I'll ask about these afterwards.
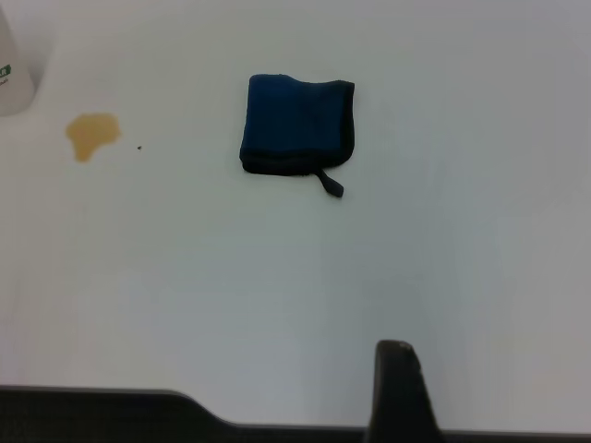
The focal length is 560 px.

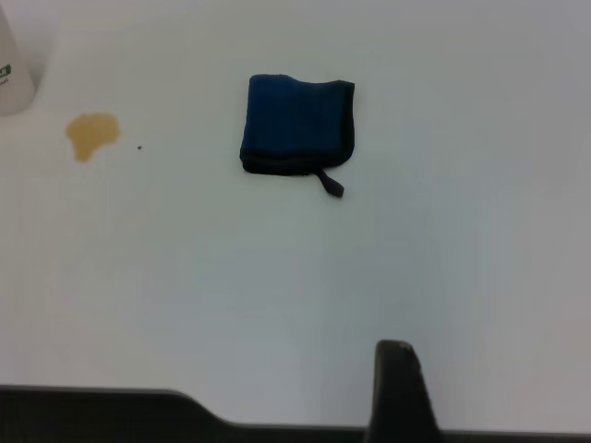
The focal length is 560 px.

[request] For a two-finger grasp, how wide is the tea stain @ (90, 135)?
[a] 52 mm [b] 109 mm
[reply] a
